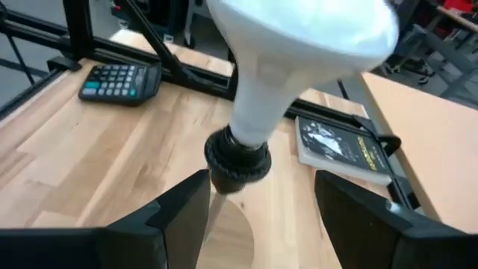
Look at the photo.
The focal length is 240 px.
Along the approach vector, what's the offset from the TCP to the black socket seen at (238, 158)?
5.8 centimeters.
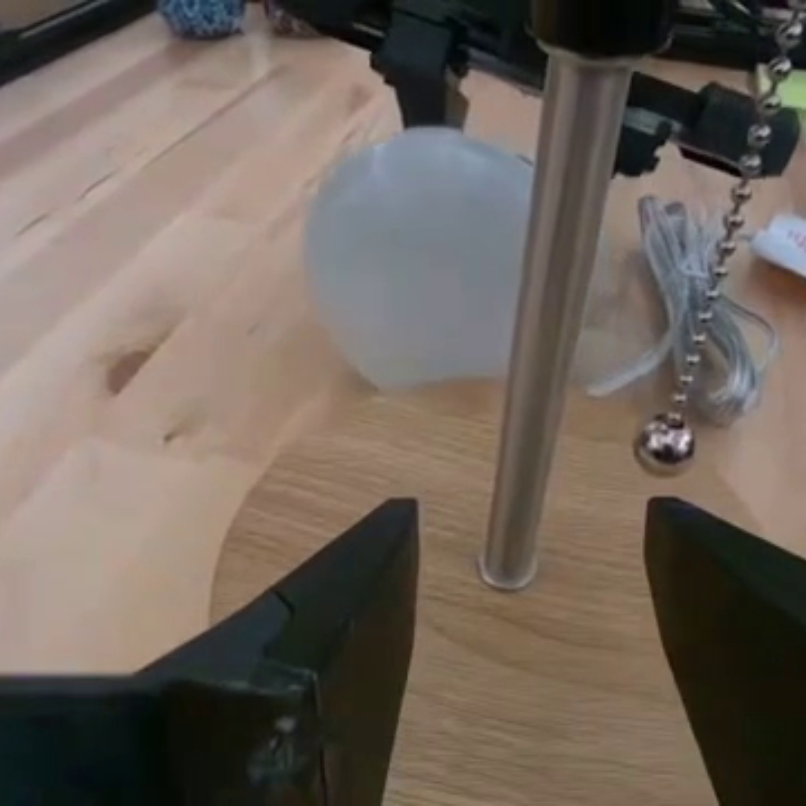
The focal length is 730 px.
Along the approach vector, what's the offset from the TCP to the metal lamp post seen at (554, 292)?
3.1 centimeters.
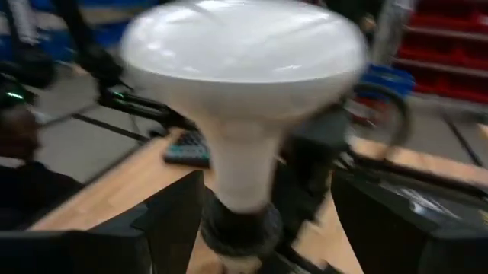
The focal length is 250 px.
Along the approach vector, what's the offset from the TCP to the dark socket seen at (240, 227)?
4.5 centimeters.
